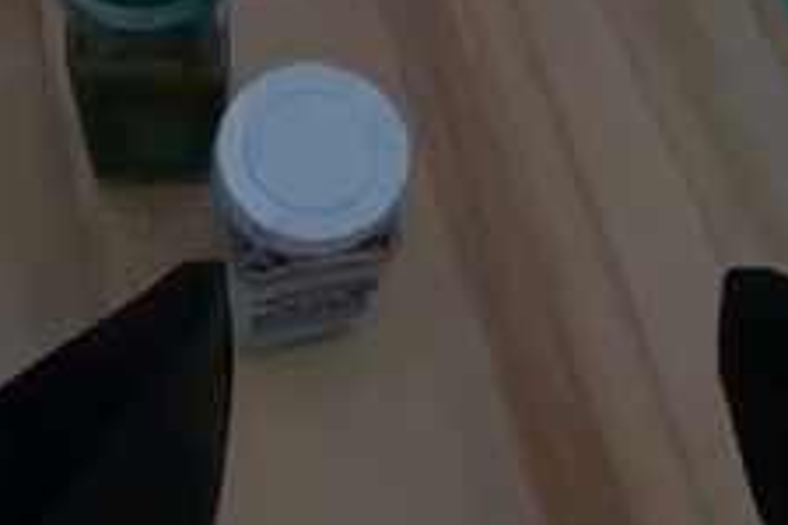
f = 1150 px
Is the width of the lid at <313, 145> above 0.019 metres? Write 1 for yes and 0 for no. 1
Please tell me the depth of the lid at <313, 145> as seen from the camera. [meters] Roughly is fine. Around 0.26 metres.
